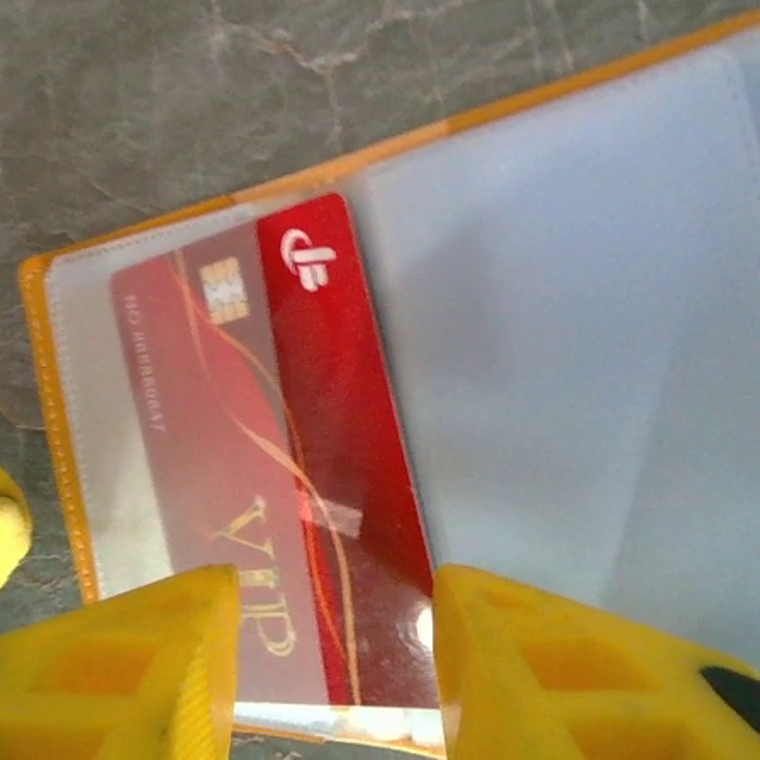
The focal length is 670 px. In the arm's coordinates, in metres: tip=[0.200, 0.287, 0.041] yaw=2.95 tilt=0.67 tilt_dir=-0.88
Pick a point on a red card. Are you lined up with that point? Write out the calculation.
Red card: at (279, 455)
Spot straight below the gripper: (395, 557)
Offset right in the image ≈ -0.022 m
Offset up in the image ≈ 0.014 m
Image right, in the arm's axes = (cos(yaw), sin(yaw)) = (cos(2.95), sin(2.95)) = (-0.982, 0.190)
Image up, in the arm's axes = (-sin(yaw), cos(yaw)) = (-0.190, -0.982)
Move = offset right × image right + offset up × image up = -0.022 × (-0.982, 0.190) + 0.014 × (-0.190, -0.982) = (0.019, -0.018) m
Goal = tip + move = (0.200, 0.287) + (0.019, -0.018) = (0.219, 0.269) m
Length of the move = √(0.019² + (-0.018)²) = 0.026 m
Lined up (within 0.02 m)? 0.026 ≥ 0.02, so no
